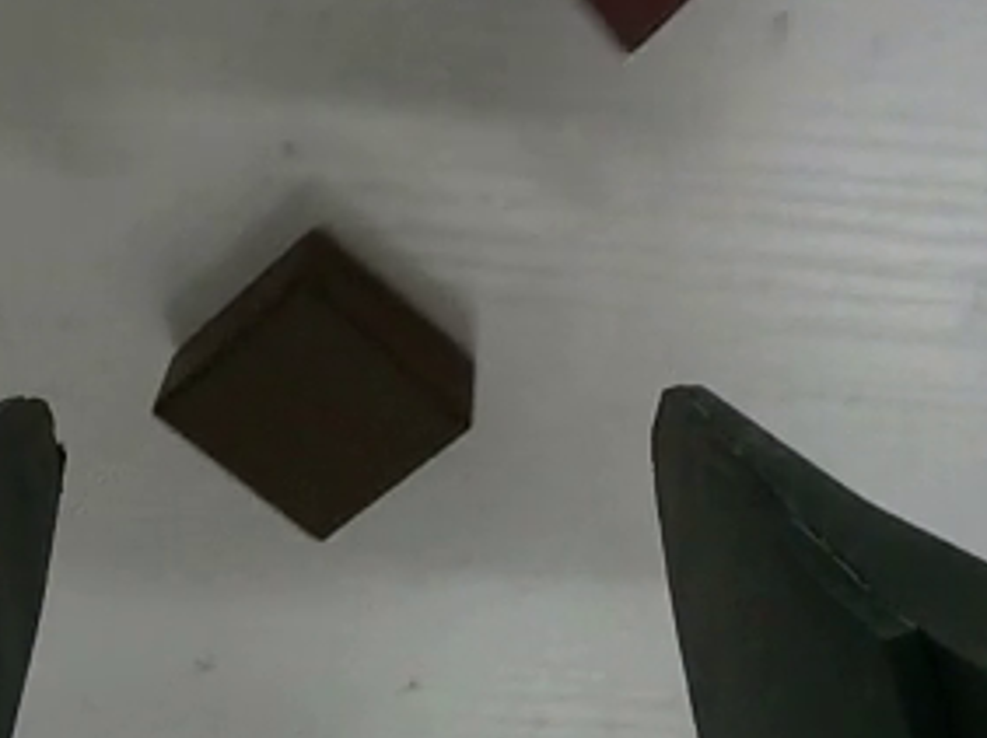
If the image were rotated 180 degrees, which side would the dark brown cube seen at (316, 386) be on, left or right? Format: JSON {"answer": "right"}
Splitting the image down the middle and listing items per half, on which half's list, left or right, does the dark brown cube seen at (316, 386) appear? Format: JSON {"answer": "left"}
